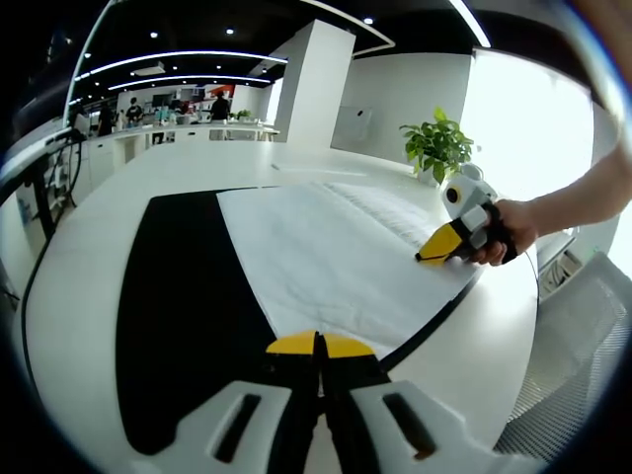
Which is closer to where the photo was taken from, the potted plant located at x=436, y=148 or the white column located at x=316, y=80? the potted plant
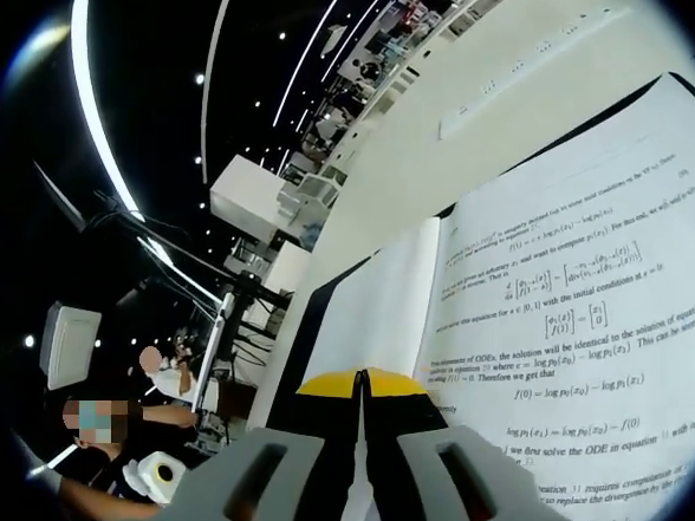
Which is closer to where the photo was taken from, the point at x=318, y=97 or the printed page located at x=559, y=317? the printed page located at x=559, y=317
